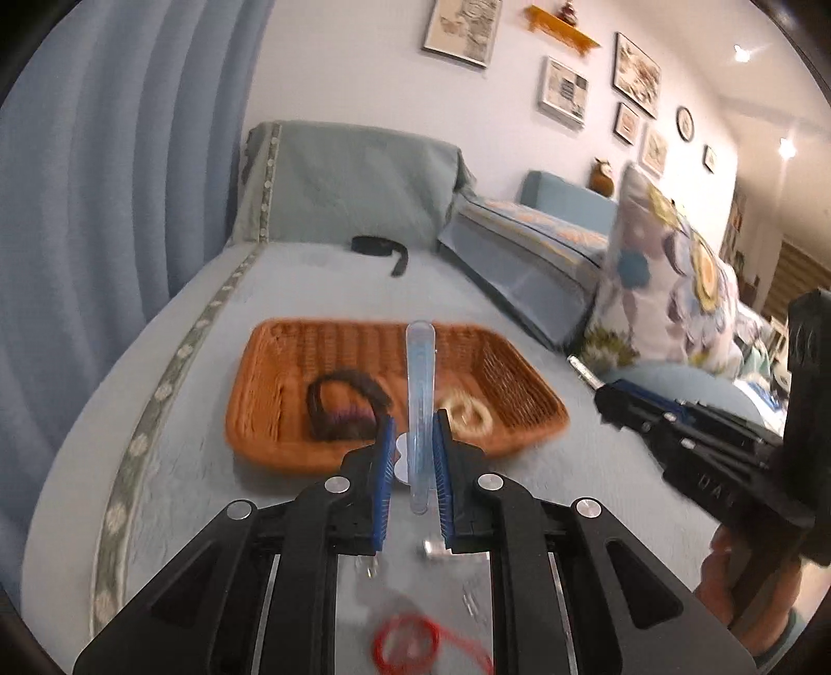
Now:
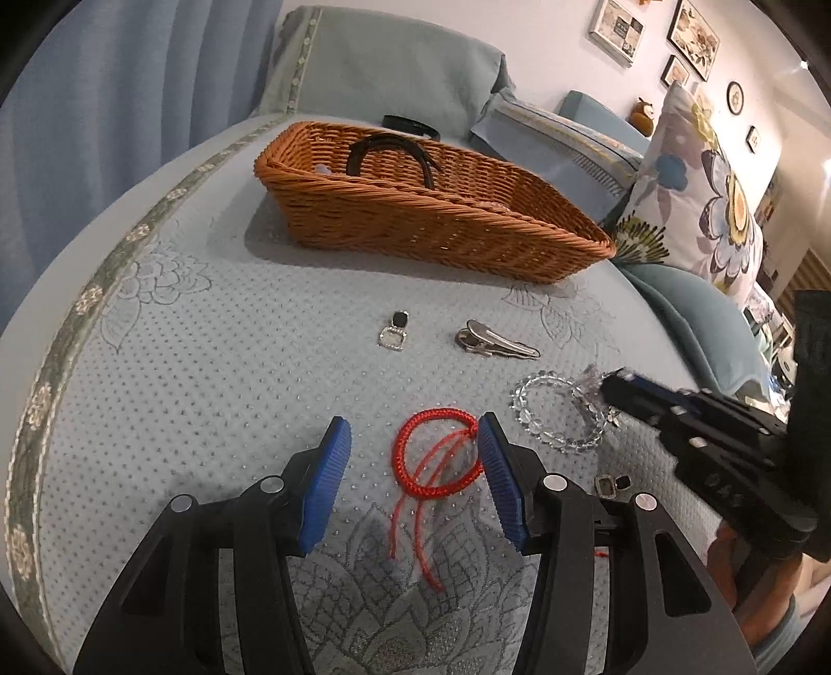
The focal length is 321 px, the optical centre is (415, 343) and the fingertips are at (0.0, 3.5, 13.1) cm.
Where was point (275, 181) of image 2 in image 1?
[243, 453]
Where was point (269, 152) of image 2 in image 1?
[236, 404]
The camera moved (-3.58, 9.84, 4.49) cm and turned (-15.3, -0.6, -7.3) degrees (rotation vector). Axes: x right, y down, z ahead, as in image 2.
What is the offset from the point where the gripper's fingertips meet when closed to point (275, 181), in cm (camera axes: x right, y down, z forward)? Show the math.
In image 1: (243, 453)
Lens distortion: too large to triangulate
Estimated depth: about 14.7 cm
Right of the camera: about -7.6 cm
Down from the camera: about -8.9 cm
From the fingertips = (right, down, depth) - fingertips = (-7.6, -8.9, 14.7) - (0.0, 3.5, 13.1) = (-7.6, -12.4, 1.6) cm
Between the fingers? no
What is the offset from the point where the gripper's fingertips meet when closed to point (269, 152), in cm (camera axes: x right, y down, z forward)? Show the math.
In image 1: (236, 404)
Lens distortion: too large to triangulate
Estimated depth: about 16.6 cm
Right of the camera: about -9.5 cm
Down from the camera: about -12.5 cm
From the fingertips = (right, down, depth) - fingertips = (-9.5, -12.5, 16.6) - (0.0, 3.5, 13.1) = (-9.5, -16.0, 3.5) cm
Between the fingers? no
